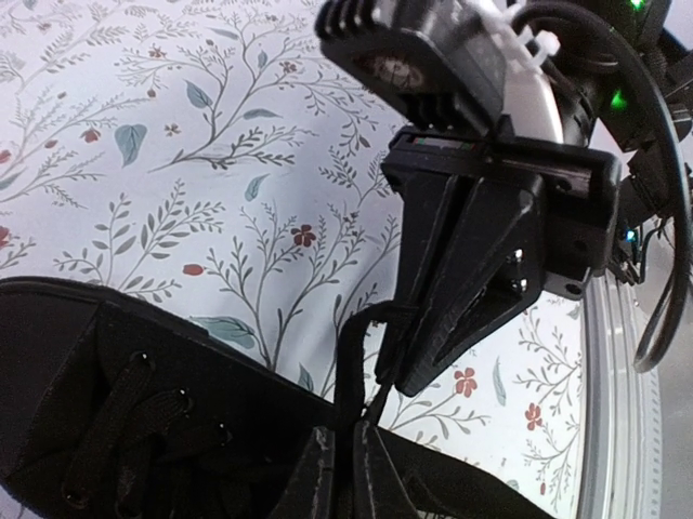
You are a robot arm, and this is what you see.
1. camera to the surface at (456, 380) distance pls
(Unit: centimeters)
approx. 19.2 cm
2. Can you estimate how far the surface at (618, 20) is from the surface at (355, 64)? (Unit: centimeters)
approx. 11.8 cm
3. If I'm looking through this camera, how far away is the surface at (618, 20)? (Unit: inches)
approx. 3.9 in
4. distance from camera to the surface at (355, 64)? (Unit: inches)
approx. 3.4 in
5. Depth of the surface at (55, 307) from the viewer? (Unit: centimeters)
approx. 9.0 cm
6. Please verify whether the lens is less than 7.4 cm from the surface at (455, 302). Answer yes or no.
no
